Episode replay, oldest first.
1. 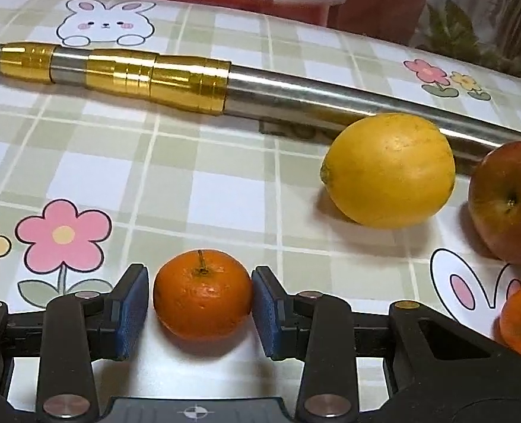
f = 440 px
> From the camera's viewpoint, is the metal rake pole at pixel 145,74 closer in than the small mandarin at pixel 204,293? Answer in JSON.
{"answer": false}
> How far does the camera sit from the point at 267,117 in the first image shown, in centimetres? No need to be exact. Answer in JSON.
{"answer_cm": 24}
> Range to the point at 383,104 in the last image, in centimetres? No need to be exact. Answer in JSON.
{"answer_cm": 24}
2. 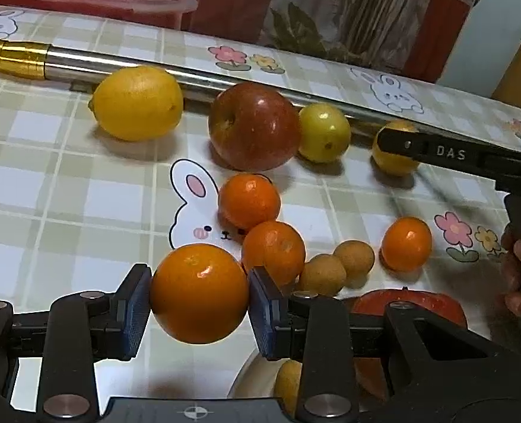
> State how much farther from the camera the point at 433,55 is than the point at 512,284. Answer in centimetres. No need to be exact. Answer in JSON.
{"answer_cm": 50}
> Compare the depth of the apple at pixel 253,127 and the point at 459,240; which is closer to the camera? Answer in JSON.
{"answer": "apple at pixel 253,127"}
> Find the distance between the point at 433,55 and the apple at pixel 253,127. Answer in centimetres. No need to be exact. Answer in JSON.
{"answer_cm": 64}
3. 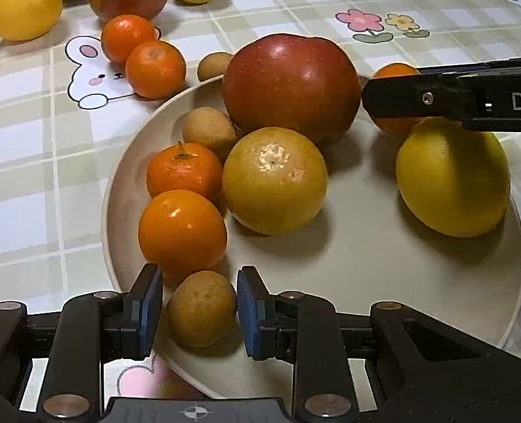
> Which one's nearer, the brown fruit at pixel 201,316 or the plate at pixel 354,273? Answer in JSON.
{"answer": "brown fruit"}
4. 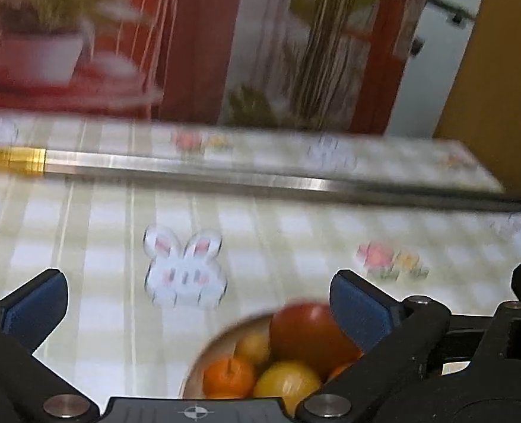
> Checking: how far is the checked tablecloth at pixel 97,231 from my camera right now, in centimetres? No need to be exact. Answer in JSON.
{"answer_cm": 40}
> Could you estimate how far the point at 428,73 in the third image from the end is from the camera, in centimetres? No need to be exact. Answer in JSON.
{"answer_cm": 80}
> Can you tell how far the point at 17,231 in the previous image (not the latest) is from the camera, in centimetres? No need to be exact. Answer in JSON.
{"answer_cm": 20}
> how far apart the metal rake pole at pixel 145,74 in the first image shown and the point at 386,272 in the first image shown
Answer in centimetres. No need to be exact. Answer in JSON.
{"answer_cm": 16}
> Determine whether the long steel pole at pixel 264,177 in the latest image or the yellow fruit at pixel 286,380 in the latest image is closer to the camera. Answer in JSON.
{"answer": "yellow fruit"}
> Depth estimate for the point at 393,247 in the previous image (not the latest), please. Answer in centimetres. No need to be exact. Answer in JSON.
{"answer_cm": 21}
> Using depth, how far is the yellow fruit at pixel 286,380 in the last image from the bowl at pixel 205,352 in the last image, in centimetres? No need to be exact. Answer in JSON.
{"answer_cm": 6}
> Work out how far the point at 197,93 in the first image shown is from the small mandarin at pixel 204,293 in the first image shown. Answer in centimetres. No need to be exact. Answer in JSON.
{"answer_cm": 13}
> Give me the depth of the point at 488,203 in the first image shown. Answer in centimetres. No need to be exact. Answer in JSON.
{"answer_cm": 20}
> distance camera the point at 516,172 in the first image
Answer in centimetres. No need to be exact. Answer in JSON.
{"answer_cm": 19}
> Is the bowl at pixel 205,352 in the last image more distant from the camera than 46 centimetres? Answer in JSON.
{"answer": false}
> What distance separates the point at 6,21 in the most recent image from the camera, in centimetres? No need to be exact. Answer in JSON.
{"answer_cm": 58}
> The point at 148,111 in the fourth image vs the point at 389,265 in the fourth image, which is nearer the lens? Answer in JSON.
{"answer": "point at 389,265 in the fourth image"}
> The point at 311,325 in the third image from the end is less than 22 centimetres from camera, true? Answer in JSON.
{"answer": true}
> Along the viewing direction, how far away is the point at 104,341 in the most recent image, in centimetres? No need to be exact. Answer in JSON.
{"answer_cm": 31}
